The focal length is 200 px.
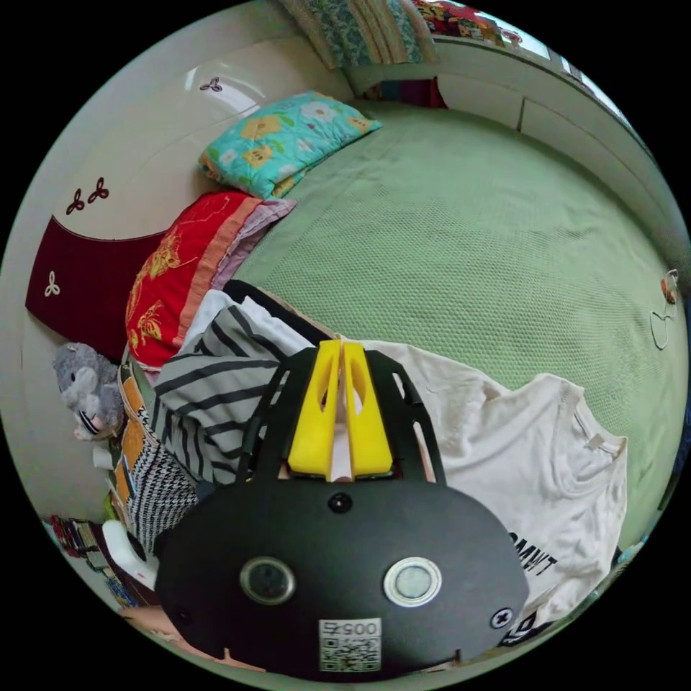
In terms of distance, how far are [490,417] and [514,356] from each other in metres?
0.080

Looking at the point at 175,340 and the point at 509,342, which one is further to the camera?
the point at 175,340

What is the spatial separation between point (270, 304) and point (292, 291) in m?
0.062

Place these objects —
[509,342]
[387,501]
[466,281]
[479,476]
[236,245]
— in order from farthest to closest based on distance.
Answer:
[236,245] → [466,281] → [509,342] → [479,476] → [387,501]

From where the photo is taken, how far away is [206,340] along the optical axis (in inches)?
8.49

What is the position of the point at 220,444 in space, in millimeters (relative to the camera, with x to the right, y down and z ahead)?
(-139, 102, 179)

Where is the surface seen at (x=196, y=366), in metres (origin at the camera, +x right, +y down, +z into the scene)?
(-0.158, 0.016, 0.173)

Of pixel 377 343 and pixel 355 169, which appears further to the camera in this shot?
pixel 355 169

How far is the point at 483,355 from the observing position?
8.14 inches

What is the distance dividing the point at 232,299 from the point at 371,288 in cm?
19.7

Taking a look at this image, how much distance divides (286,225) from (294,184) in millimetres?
162

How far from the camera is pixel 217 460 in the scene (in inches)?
7.65

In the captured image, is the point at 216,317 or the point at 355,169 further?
the point at 355,169

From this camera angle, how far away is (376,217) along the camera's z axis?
12.08 inches

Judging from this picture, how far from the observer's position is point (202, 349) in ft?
0.705

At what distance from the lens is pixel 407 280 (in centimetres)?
25.9

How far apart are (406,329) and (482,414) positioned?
137mm

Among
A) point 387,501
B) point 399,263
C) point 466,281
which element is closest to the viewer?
point 387,501

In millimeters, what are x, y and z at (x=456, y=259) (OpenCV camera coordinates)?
(154, -130, 244)

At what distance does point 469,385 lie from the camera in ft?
0.653

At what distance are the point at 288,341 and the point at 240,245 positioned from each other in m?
0.295

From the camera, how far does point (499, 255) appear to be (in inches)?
8.95

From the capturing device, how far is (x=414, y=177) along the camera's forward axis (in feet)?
1.024
